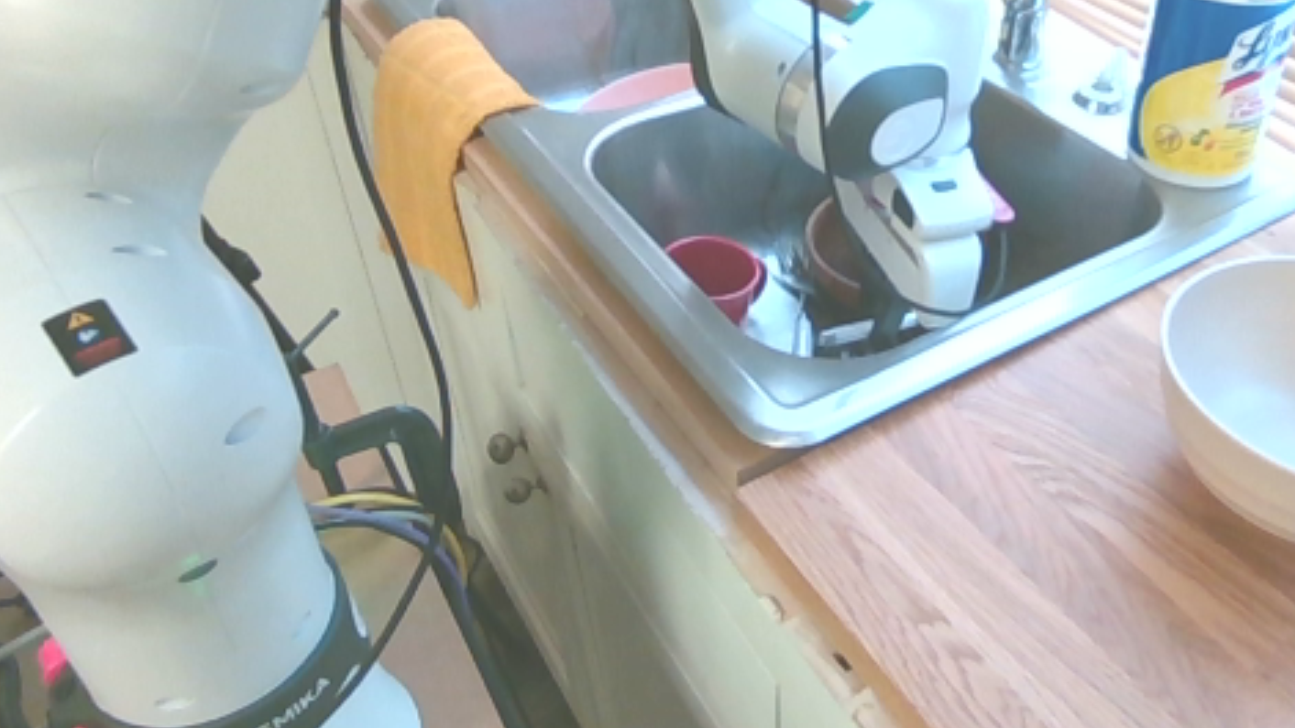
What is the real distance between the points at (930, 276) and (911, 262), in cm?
3.9
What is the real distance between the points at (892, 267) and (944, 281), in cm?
7.4
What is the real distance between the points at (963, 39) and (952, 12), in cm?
2.4
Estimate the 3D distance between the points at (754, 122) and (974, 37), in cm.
16.3
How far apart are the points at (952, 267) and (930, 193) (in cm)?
5.7
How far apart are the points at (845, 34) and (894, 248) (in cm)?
20.2
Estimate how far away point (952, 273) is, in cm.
79.8
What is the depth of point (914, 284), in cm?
83.0
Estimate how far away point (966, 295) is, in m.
0.813
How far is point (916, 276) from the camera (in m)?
0.823
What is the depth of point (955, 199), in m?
0.790
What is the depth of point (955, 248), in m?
0.795
